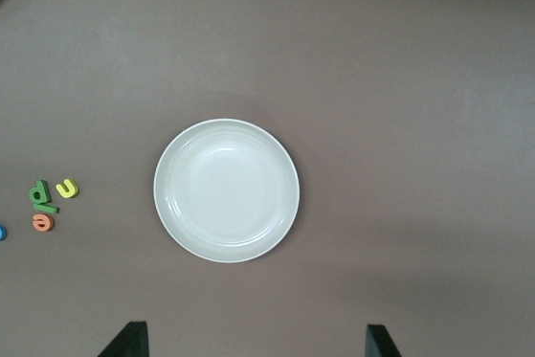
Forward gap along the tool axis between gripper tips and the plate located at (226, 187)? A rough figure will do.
The plate located at (226, 187) is 37 centimeters ahead.

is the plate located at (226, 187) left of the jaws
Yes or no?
yes

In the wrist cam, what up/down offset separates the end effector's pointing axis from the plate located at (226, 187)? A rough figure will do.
3 centimeters up relative to the gripper axis.

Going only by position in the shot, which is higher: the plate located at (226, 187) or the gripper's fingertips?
In the shot, the plate located at (226, 187) appears higher than the gripper's fingertips.

